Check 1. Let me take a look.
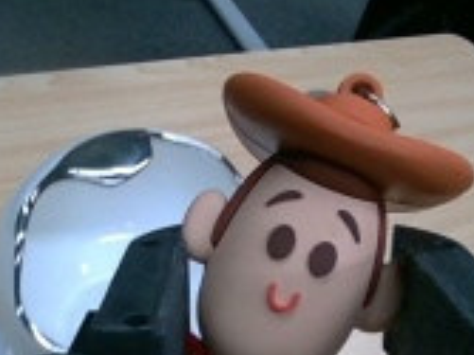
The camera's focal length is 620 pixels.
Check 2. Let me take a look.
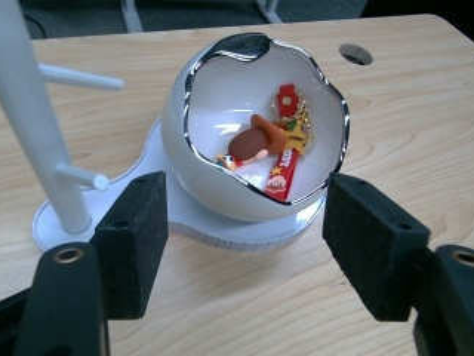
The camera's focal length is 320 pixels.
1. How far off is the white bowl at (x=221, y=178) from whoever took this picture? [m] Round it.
About 0.19 m.
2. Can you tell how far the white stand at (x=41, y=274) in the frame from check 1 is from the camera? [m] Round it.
0.30 m from the camera.
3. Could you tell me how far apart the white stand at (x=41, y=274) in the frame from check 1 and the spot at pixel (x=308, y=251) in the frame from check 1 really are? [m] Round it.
Looks like 0.25 m.
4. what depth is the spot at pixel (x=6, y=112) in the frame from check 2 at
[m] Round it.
The camera is 0.13 m from the spot at pixel (x=6, y=112) in the frame from check 2.
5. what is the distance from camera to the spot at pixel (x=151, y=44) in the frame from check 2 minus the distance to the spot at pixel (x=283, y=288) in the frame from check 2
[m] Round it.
The spot at pixel (x=151, y=44) in the frame from check 2 sits 0.14 m further back.
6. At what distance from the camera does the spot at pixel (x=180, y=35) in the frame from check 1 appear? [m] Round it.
It's roughly 1.77 m from the lens.
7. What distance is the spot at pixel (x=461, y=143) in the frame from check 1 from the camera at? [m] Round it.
About 0.56 m.
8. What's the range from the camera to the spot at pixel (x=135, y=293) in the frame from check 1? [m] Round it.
Somewhere near 0.08 m.
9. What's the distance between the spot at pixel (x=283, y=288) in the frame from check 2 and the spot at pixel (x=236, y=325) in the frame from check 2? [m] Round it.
Roughly 0.05 m in a straight line.
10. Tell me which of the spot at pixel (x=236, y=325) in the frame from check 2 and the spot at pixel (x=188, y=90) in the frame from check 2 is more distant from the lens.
The farther one is the spot at pixel (x=236, y=325) in the frame from check 2.
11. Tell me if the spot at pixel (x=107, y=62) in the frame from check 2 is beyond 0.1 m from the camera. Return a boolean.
True
